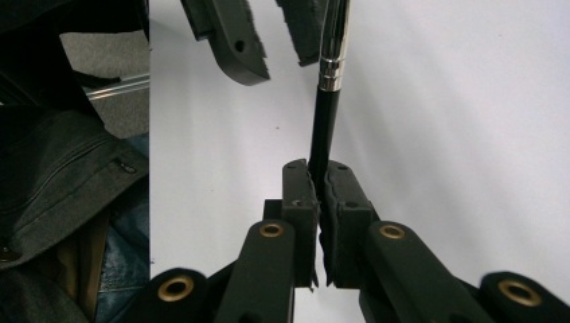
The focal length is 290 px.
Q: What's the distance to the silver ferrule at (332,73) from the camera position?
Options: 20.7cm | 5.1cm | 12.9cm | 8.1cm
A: 8.1cm
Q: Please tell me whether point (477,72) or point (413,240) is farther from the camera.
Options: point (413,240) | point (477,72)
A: point (477,72)
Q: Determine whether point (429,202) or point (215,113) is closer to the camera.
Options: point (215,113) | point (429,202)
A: point (429,202)
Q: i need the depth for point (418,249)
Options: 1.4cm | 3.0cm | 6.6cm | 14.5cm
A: 6.6cm
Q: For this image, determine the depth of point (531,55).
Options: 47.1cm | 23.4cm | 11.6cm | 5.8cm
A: 23.4cm
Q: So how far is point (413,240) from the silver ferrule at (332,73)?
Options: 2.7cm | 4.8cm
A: 4.8cm
